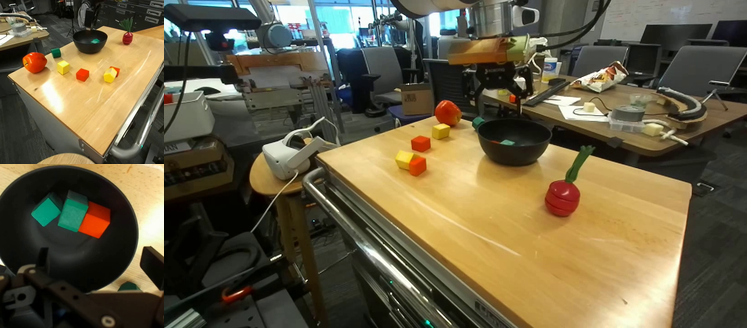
Which lies at a shorter distance from the camera: the black bowl located at x=61, y=248 or the red block located at x=95, y=223?
The red block.
Note to self: check how much farther pixel x=17, y=277 is from the camera than pixel x=62, y=287.
Roughly 2.1 centimeters.
Estimate the camera's range to pixel x=61, y=284.
Roughly 9.1 centimeters.
What's the depth of pixel x=82, y=202 in this frame?
Roughly 20.0 centimeters.
Guess how far pixel x=2, y=245 is from the lens.
Roughly 21.1 centimeters.
Estimate the distance between the camera and pixel x=145, y=294.
Roughly 9.6 centimeters.
The black bowl located at x=61, y=248 and the red block located at x=95, y=223: distance?
Roughly 8.3 centimeters.
